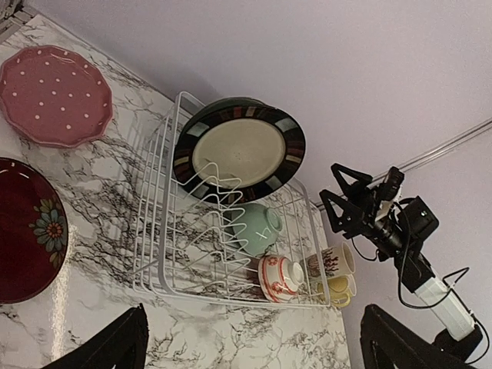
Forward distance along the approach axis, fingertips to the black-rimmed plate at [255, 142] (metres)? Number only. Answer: 0.352
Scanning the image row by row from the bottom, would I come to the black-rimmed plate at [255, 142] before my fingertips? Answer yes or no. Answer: no
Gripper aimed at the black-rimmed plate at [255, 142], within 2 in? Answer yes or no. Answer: yes
